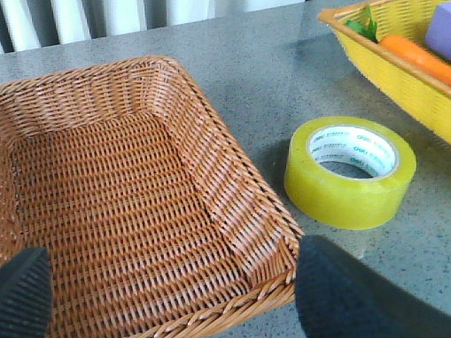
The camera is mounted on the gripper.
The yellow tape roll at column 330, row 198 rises two inches from the tabletop.
